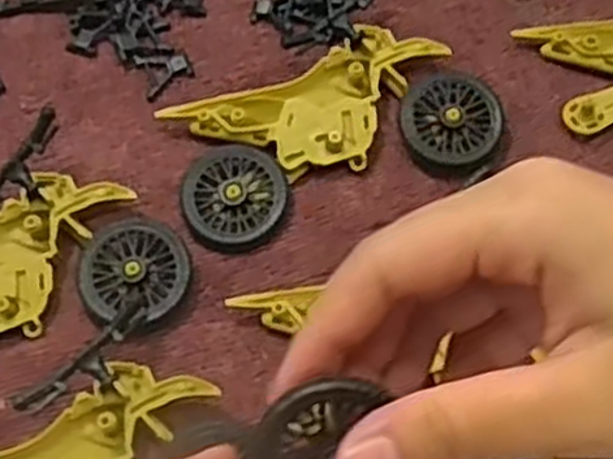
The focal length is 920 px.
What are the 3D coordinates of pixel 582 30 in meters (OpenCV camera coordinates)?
(0.105, -0.076, 0.347)

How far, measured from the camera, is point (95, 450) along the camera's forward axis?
29.2 centimetres

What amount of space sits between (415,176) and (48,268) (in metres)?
0.131

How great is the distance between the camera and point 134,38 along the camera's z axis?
0.357 meters

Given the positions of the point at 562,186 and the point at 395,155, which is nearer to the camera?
the point at 562,186

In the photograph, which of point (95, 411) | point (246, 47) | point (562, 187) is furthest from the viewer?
point (246, 47)

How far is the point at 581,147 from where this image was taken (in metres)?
0.335

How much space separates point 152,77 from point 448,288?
0.189m

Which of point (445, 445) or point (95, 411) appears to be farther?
point (95, 411)

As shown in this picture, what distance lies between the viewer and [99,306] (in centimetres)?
30.9

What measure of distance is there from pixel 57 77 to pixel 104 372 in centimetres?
12.0

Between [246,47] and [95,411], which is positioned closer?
[95,411]

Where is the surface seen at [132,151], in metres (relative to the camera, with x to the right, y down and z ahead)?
(-0.063, -0.028, 0.338)

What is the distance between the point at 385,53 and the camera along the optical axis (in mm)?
342

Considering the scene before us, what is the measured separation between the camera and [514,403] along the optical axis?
192 mm

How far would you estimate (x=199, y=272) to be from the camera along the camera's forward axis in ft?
1.048

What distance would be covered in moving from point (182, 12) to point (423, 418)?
0.220m

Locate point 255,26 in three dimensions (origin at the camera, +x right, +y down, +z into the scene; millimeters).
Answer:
(-20, -79, 358)

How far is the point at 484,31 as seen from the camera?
0.356 meters

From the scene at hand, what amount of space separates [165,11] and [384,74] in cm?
9.1

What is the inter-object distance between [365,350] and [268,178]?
0.118 m

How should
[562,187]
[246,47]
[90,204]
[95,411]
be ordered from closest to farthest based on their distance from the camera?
[562,187]
[95,411]
[90,204]
[246,47]

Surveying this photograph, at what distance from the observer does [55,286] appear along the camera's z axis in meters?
0.315
